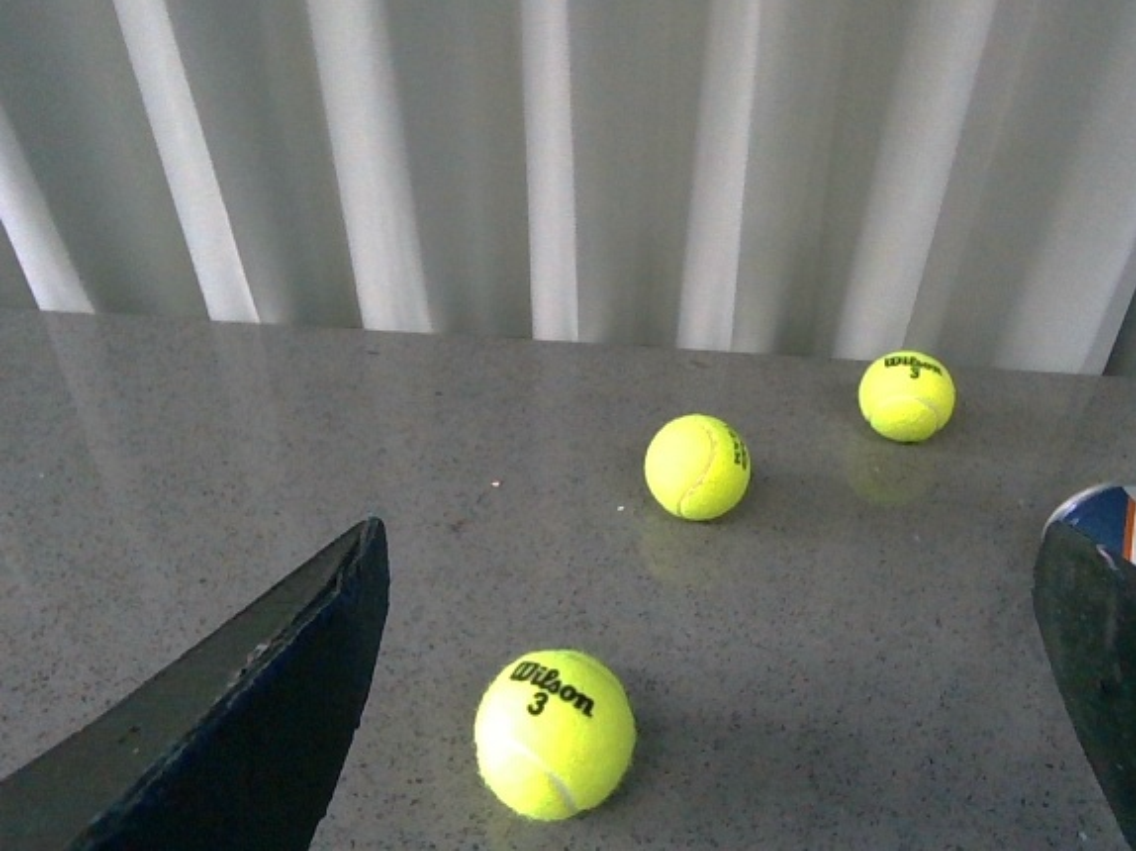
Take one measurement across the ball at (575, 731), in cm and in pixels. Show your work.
Actual size ~ 6.7 cm
Opposite edges: (475, 744), (634, 725)
Apparent size = sqrt((634 - 475)**2 + (744 - 725)**2) = 160 px
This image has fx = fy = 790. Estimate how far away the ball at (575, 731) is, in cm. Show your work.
Distance = focal length * actual size / apparent size = 790 * 6.7 / 160 = 33.1 cm
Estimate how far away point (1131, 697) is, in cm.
8.3
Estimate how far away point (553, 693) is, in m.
0.32
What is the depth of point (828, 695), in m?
0.40
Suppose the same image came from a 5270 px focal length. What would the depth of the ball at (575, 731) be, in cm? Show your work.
Distance = focal length * actual size / apparent size = 5270 * 6.7 / 160 = 220.7 cm
